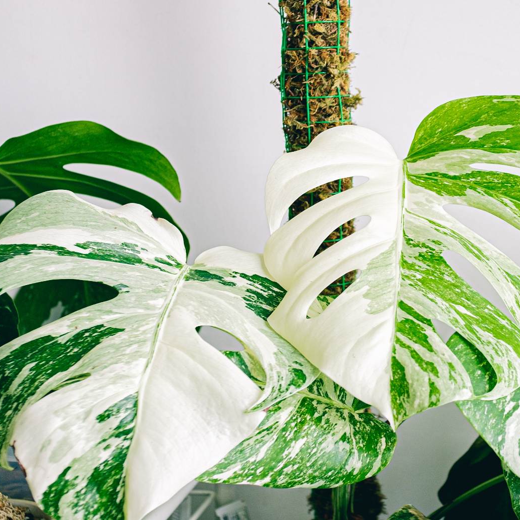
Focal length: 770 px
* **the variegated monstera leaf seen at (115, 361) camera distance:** 534 mm
